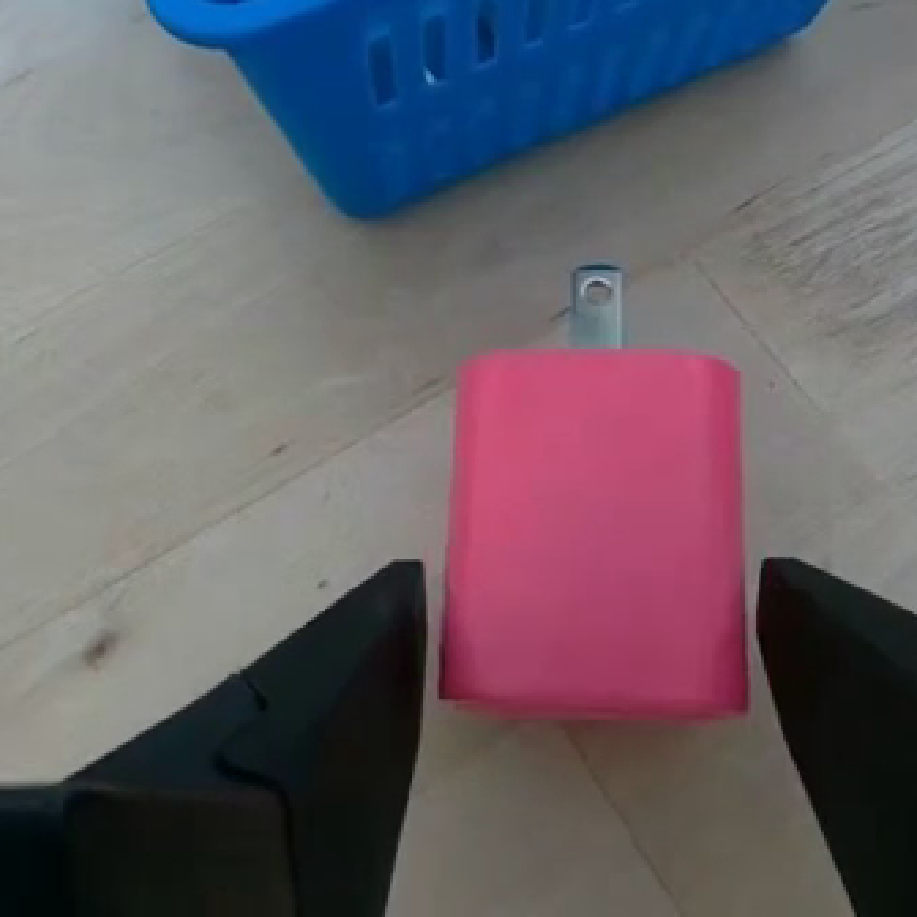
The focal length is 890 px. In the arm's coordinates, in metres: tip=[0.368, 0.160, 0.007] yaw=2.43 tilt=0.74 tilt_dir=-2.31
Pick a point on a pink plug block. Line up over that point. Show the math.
Pink plug block: at (599, 549)
Spot straight below the gripper: (588, 589)
Gap right in the picture ≈ -0.001 m
Gap up in the picture ≈ 0.000 m
Picture right, in the arm's axes = (cos(yaw), sin(yaw)) = (cos(2.43), sin(2.43)) = (-0.757, 0.653)
Picture up, in the arm's axes = (-sin(yaw), cos(yaw)) = (-0.653, -0.757)
Move = gap right · picture right + gap up · picture up = -0.001 · (-0.757, 0.653) + 0.000 · (-0.653, -0.757) = (0.001, -0.001) m
Target = tip + move = (0.368, 0.160) + (0.001, -0.001) = (0.369, 0.159) m
Length of the move = √(0.001² + (-0.001)²) = 0.001 m
Lined up before the move (within 0.02 m)? 0.001 < 0.02, so yes
